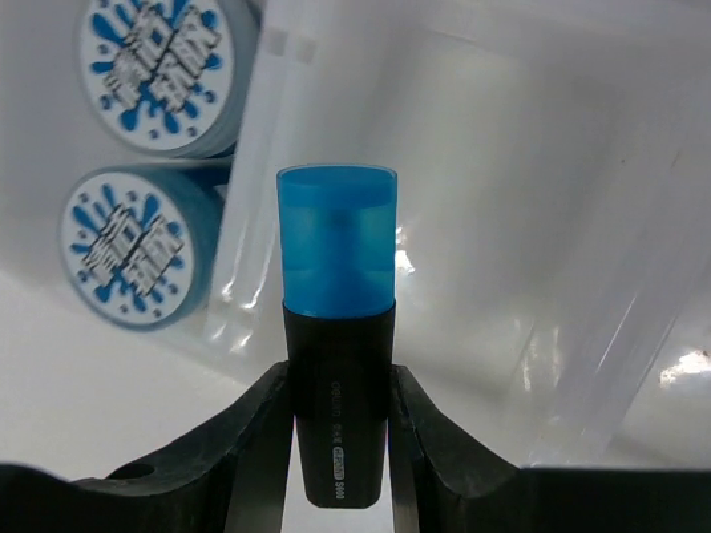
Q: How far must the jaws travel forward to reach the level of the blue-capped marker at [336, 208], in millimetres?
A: The forward offset of the blue-capped marker from the gripper's fingertips along the gripper's pointing direction is 6 mm.
